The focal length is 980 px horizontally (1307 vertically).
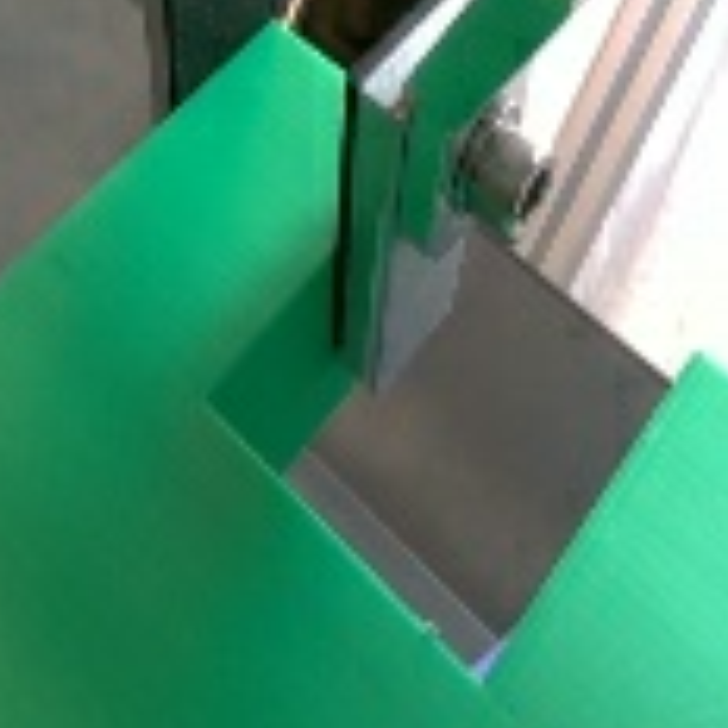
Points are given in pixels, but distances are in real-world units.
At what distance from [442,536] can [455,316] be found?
0.332 feet

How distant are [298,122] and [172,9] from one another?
2.1cm

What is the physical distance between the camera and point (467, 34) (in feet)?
0.365

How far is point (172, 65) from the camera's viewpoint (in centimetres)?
14.0

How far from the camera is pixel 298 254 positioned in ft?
0.409

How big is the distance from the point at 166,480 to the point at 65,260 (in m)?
0.029

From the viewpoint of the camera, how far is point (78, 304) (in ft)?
0.388

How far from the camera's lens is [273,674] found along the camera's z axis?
9.9 cm

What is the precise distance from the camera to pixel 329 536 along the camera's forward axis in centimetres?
10.6

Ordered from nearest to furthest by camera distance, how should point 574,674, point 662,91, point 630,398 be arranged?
point 574,674 → point 630,398 → point 662,91

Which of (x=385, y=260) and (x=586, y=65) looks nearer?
(x=385, y=260)

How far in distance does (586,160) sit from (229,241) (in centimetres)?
57.8

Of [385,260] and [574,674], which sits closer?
[574,674]

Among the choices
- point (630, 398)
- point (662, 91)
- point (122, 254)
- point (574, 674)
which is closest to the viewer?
point (574, 674)

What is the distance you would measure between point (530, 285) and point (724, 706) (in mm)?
508

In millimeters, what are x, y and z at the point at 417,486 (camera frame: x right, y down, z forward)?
(32, 57, 611)

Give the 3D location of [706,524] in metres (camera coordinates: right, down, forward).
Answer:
(0.037, 0.013, 0.111)

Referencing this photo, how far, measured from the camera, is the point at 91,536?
4.08 inches

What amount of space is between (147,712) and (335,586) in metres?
0.022

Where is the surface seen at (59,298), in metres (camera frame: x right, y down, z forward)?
(-0.038, -0.006, 0.119)

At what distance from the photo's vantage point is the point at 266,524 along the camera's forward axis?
0.107 meters

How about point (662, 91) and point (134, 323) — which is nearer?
point (134, 323)

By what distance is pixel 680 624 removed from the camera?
4.14 inches
